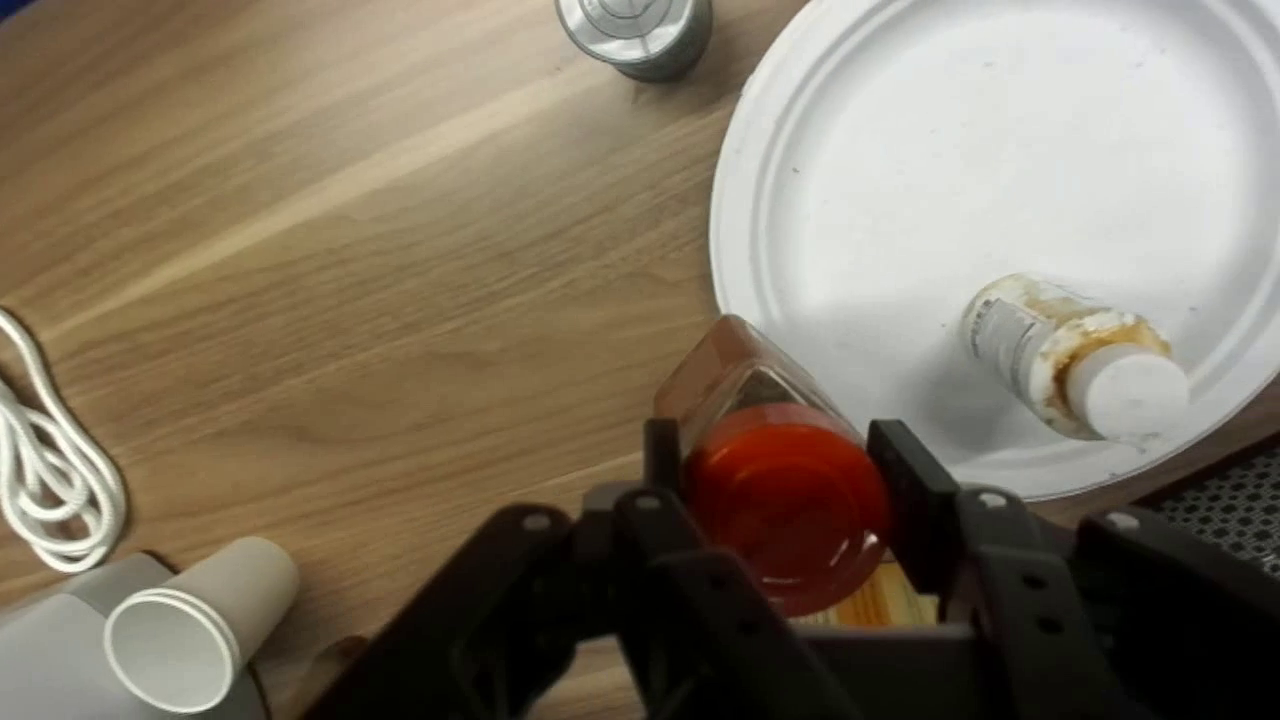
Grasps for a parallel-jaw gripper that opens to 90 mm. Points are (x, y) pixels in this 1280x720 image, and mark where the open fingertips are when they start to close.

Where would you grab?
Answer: [[1007, 438], [1154, 280]]

